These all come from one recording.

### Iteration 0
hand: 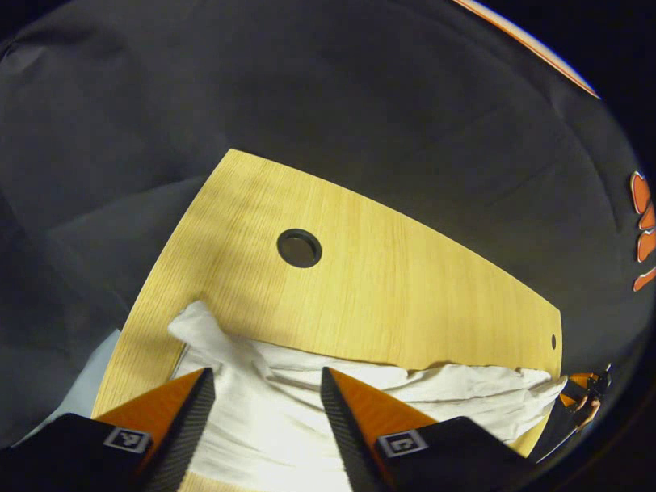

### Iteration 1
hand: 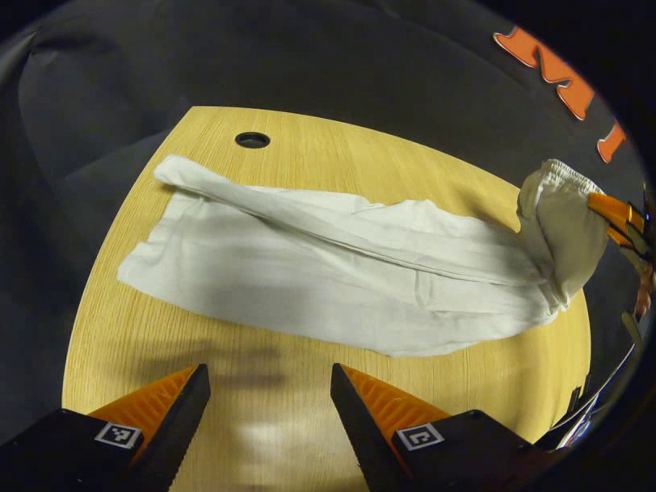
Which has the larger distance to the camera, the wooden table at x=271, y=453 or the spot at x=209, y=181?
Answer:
the spot at x=209, y=181
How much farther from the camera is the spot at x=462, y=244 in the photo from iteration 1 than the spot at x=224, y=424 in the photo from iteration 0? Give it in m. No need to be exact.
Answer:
0.16 m
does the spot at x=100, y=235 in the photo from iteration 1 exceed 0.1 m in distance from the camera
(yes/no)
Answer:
yes
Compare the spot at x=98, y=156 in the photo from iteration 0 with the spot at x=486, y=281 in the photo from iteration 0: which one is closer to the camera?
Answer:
the spot at x=98, y=156 in the photo from iteration 0
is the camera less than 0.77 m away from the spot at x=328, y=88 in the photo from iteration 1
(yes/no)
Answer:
yes
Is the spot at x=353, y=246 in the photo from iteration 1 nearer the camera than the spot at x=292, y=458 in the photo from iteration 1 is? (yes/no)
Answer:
no
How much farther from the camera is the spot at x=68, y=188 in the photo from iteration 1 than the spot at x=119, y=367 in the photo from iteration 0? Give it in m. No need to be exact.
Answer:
0.09 m
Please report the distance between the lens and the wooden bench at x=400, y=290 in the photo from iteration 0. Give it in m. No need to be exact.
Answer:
0.36 m
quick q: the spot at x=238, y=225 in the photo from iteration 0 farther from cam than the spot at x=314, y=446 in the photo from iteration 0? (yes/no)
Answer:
yes
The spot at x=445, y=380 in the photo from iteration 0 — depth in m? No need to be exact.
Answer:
0.29 m
